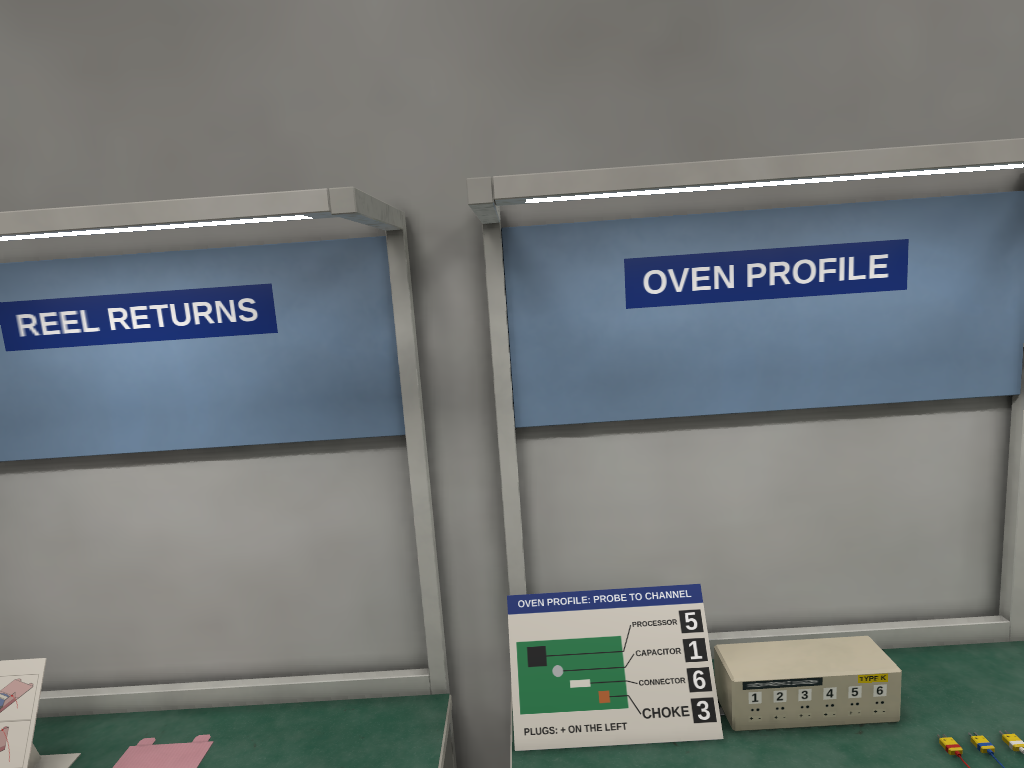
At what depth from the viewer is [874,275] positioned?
4.790 ft

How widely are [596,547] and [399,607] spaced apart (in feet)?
1.67

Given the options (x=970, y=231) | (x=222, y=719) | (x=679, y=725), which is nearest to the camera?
(x=679, y=725)

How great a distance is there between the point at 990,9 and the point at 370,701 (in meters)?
2.08

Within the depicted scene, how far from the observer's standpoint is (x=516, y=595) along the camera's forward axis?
1443 mm

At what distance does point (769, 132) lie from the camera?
4.746 ft

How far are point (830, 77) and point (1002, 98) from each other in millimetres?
376

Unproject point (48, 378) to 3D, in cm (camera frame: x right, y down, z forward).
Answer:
(-105.4, -1.3, 151.0)

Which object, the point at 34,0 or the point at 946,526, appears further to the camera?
the point at 946,526

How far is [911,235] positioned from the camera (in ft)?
4.74

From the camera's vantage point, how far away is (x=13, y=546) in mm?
1621

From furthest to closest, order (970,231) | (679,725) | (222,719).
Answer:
1. (222,719)
2. (970,231)
3. (679,725)

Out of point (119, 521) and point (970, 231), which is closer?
point (970, 231)

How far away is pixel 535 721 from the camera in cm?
135.8

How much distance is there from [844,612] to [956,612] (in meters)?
0.28

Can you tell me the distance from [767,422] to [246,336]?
1.21 meters

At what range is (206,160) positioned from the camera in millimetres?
1463

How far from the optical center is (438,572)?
1.63 metres

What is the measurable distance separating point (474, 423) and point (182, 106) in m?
0.94

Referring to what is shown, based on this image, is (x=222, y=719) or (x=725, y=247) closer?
(x=725, y=247)

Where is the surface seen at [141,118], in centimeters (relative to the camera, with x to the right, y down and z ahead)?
(-80.8, -57.9, 144.9)

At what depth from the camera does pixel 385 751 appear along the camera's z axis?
1.44 meters

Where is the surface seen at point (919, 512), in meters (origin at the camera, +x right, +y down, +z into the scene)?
(0.978, 0.308, 1.593)
